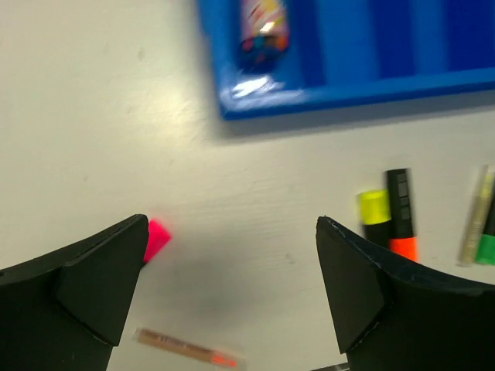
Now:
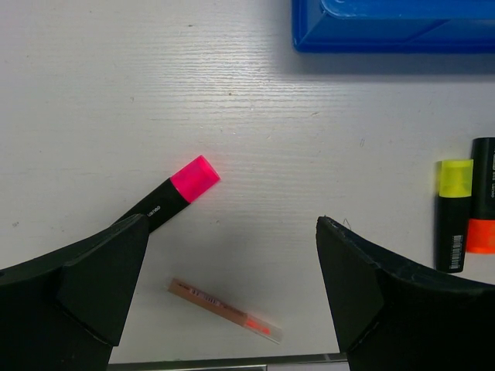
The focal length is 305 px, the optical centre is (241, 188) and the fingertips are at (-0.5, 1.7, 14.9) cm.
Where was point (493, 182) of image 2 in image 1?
[401, 206]
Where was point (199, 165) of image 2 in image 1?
[152, 226]
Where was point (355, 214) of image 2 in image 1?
[295, 249]
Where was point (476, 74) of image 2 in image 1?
[374, 119]
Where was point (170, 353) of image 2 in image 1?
out of view
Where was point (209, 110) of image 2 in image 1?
[155, 178]
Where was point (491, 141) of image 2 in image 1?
[395, 172]
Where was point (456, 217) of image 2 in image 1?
[378, 239]
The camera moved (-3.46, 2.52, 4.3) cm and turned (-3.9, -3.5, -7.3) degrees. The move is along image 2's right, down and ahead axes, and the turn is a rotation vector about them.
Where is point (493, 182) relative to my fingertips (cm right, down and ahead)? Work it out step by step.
Same point in image 1: (401, 206)
Lens distortion: small
With the camera's turn undone = (401, 206) rotated by (3.9, 3.5, 7.3) degrees = (422, 208)
Shift in x = 422 − 493 = -71 px
Pixels from centre = 422 − 241 = 181 px
Depth = (focal length × move right − pixels from centre × move ahead) / shift = (305 × (-3.46) − 181 × 4.3) / (-71) = (-1055.3 − 778.3) / (-71) = -1833.6 / (-71) = 25.8 cm
Right of the camera ≈ 21.6 cm
Down from the camera ≈ -0.6 cm
From the fingertips = (right, down, depth) − fingertips = (21.6, -0.6, 25.8) − (-0.5, 1.7, 14.9) = (22.1, -2.3, 10.9) cm
Would closing now pinch that exact spot? no
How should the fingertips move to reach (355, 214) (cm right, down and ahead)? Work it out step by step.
Same point in image 1: (295, 249)
Lens distortion: small
With the camera's turn undone = (295, 249) rotated by (3.9, 3.5, 7.3) degrees = (307, 236)
Shift in x = 307 − 355 = -48 px
Pixels from centre = 307 − 241 = 66 px
Depth = (focal length × move right − pixels from centre × move ahead) / shift = (305 × (-3.46) − 66 × 4.3) / (-48) = (-1055.3 − 283.8) / (-48) = -1339.1 / (-48) = 27.9 cm
Right of the camera = (x − centre x) × depth / focal length = (355 − 241) × 27.9 / 305 = 10.4 cm
Down from the camera = (y − centre y) × depth / focal length = (214 − 188) × 27.9 / 305 = 2.4 cm
From the fingertips = (right, down, depth) − fingertips = (10.4, 2.4, 27.9) − (-0.5, 1.7, 14.9) = (10.9, 0.7, 13.0) cm
Would closing now pinch that exact spot? no
